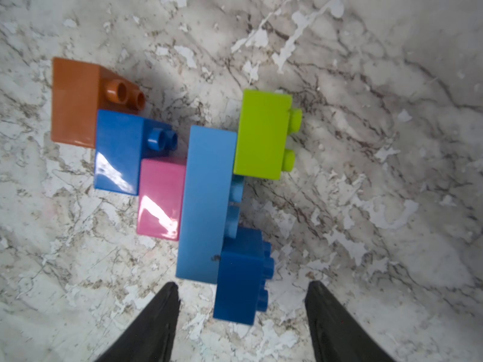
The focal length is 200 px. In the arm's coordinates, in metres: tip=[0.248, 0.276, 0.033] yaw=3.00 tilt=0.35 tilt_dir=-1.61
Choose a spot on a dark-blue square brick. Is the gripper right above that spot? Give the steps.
Dark-blue square brick: pixel (241, 275)
Spot straight below the gripper: (238, 296)
Error right in the picture ≈ 0.001 m
Error up in the picture ≈ 0.011 m
Picture right, in the arm's axes = (cos(yaw), sin(yaw)) = (cos(3.00), sin(3.00)) = (-0.990, 0.141)
Picture up, in the arm's axes = (-sin(yaw), cos(yaw)) = (-0.141, -0.990)
Move = error right × picture right + error up × picture up = 0.001 × (-0.990, 0.141) + 0.011 × (-0.141, -0.990) = (-0.003, -0.011) m
Goal = tip + move = (0.248, 0.276) + (-0.003, -0.011) = (0.245, 0.265) m
Length of the move = √((-0.003)² + (-0.011)²) = 0.011 m
Lined up (within 0.02 m)? 0.011 < 0.02, so yes
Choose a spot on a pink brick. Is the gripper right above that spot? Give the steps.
Pink brick: pixel (161, 198)
Spot straight below the gripper: (238, 296)
Error right in the picture ≈ -0.034 m
Error up in the picture ≈ 0.044 m
Picture right, in the arm's axes = (cos(yaw), sin(yaw)) = (cos(3.00), sin(3.00)) = (-0.990, 0.141)
Picture up, in the arm's axes = (-sin(yaw), cos(yaw)) = (-0.141, -0.990)
Move = error right × picture right + error up × picture up = -0.034 × (-0.990, 0.141) + 0.044 × (-0.141, -0.990) = (0.027, -0.048) m
Goal = tip + move = (0.248, 0.276) + (0.027, -0.048) = (0.275, 0.228) m
Length of the move = √(0.027² + (-0.048)²) = 0.055 m
Lined up (within 0.02 m)? 0.055 ≥ 0.02, so no
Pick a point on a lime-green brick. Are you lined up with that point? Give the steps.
Lime-green brick: pixel (260, 134)
Spot straight below the gripper: (238, 296)
Error right in the picture ≈ 0.008 m
Error up in the picture ≈ 0.069 m
Picture right, in the arm's axes = (cos(yaw), sin(yaw)) = (cos(3.00), sin(3.00)) = (-0.990, 0.141)
Picture up, in the arm's axes = (-sin(yaw), cos(yaw)) = (-0.141, -0.990)
Move = error right × picture right + error up × picture up = 0.008 × (-0.990, 0.141) + 0.069 × (-0.141, -0.990) = (-0.018, -0.067) m
Goal = tip + move = (0.248, 0.276) + (-0.018, -0.067) = (0.230, 0.209) m
Length of the move = √((-0.018)² + (-0.067)²) = 0.069 m
Lined up (within 0.02 m)? 0.069 ≥ 0.02, so no
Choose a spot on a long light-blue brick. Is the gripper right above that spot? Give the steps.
Long light-blue brick: pixel (206, 201)
Spot straight below the gripper: (238, 296)
Error right in the picture ≈ -0.014 m
Error up in the picture ≈ 0.042 m
Picture right, in the arm's axes = (cos(yaw), sin(yaw)) = (cos(3.00), sin(3.00)) = (-0.990, 0.141)
Picture up, in the arm's axes = (-sin(yaw), cos(yaw)) = (-0.141, -0.990)
Move = error right × picture right + error up × picture up = -0.014 × (-0.990, 0.141) + 0.042 × (-0.141, -0.990) = (0.008, -0.044) m
Goal = tip + move = (0.248, 0.276) + (0.008, -0.044) = (0.256, 0.232) m
Length of the move = √(0.008² + (-0.044)²) = 0.045 m
Lined up (within 0.02 m)? 0.045 ≥ 0.02, so no
